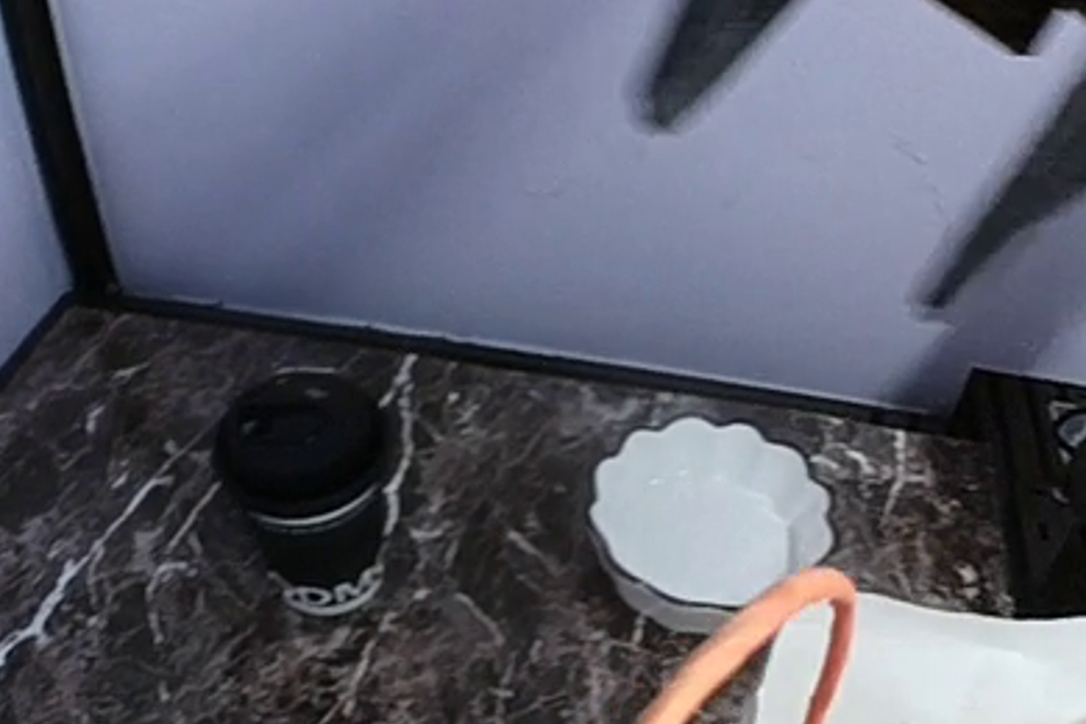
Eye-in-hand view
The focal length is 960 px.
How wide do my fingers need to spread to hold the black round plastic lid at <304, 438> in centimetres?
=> 8.1
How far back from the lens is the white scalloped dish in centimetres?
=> 53.1
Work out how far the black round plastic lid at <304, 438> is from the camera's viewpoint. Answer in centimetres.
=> 43.8
